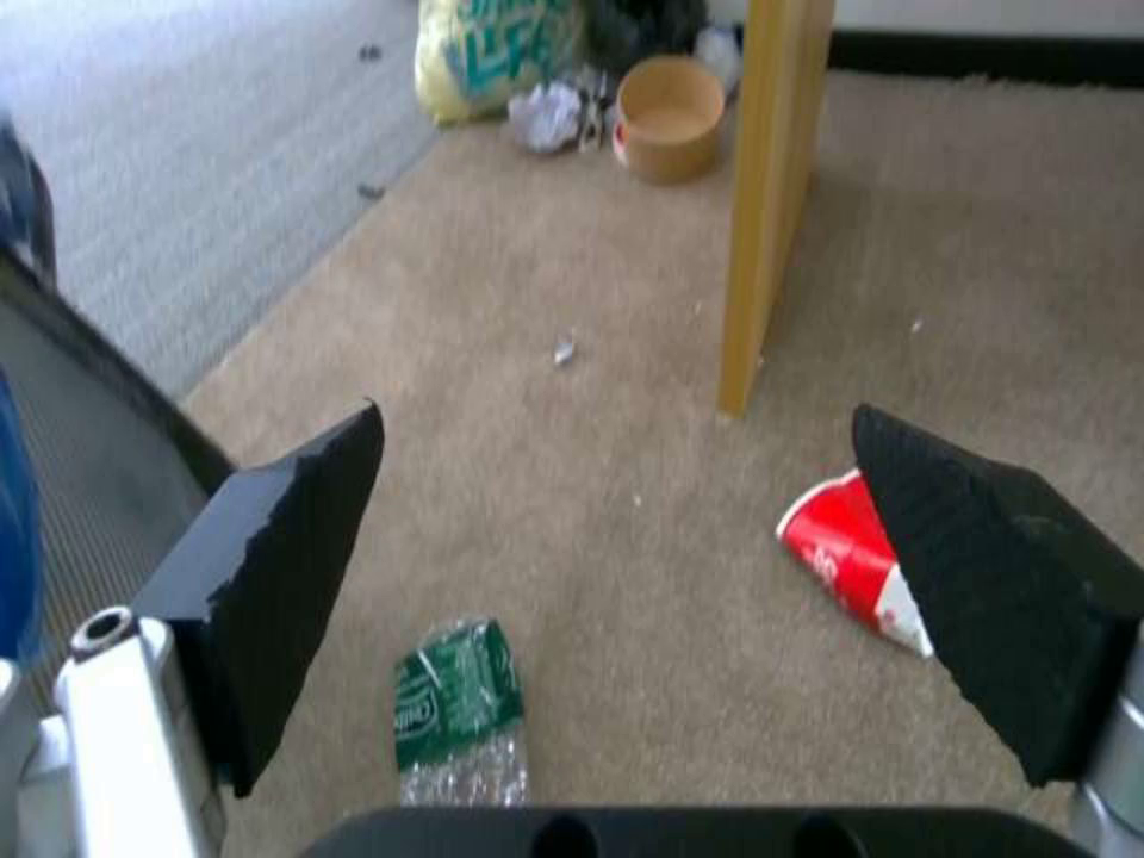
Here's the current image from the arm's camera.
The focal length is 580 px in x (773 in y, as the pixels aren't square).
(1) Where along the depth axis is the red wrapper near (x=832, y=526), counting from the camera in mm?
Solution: The camera is separated from the red wrapper near (x=832, y=526) by 407 mm.
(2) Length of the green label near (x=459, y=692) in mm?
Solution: Judging from the image, the green label near (x=459, y=692) is about 81 mm long.
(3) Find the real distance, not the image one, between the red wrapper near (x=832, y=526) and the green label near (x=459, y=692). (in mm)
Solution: From the red wrapper near (x=832, y=526) to the green label near (x=459, y=692) it is 272 mm.
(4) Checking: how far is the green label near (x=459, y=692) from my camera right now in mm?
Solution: Along the camera's viewing axis, the green label near (x=459, y=692) is 375 mm out.
